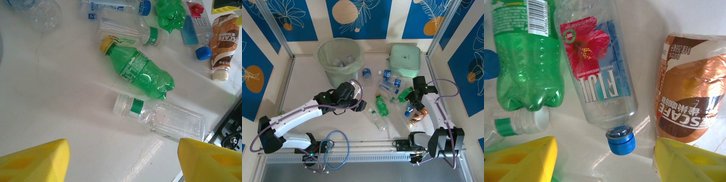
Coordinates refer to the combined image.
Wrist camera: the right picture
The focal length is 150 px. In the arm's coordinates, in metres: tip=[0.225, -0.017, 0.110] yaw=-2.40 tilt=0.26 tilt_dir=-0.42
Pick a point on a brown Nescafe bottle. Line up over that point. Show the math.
Brown Nescafe bottle: pixel (688, 102)
Where the gripper would land: (611, 115)
Error right in the image ≈ 0.064 m
Error up in the image ≈ 0.018 m
Image right, in the arm's axes = (cos(yaw), sin(yaw)) = (cos(-2.40), sin(-2.40)) = (-0.737, -0.675)
Image up, in the arm's axes = (-sin(yaw), cos(yaw)) = (0.675, -0.737)
Move = error right · image right + error up · image up = 0.064 · (-0.737, -0.675) + 0.018 · (0.675, -0.737) = (-0.035, -0.056) m
New position = tip + move = (0.225, -0.017) + (-0.035, -0.056) = (0.190, -0.073) m
Length of the move = √((-0.035)² + (-0.056)²) = 0.066 m
Lined up before moving (within 0.02 m)? 0.066 ≥ 0.02, so no
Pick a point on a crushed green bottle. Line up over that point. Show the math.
Crushed green bottle: pixel (525, 56)
Where the gripper would land: (611, 115)
Error right in the image ≈ -0.075 m
Error up in the image ≈ 0.055 m
Image right, in the arm's axes = (cos(yaw), sin(yaw)) = (cos(-2.40), sin(-2.40)) = (-0.737, -0.675)
Image up, in the arm's axes = (-sin(yaw), cos(yaw)) = (0.675, -0.737)
Move = error right · image right + error up · image up = -0.075 · (-0.737, -0.675) + 0.055 · (0.675, -0.737) = (0.092, 0.010) m
New position = tip + move = (0.225, -0.017) + (0.092, 0.010) = (0.317, -0.007) m
Length of the move = √(0.092² + 0.010²) = 0.093 m
Lined up before moving (within 0.02 m)? 0.093 ≥ 0.02, so no
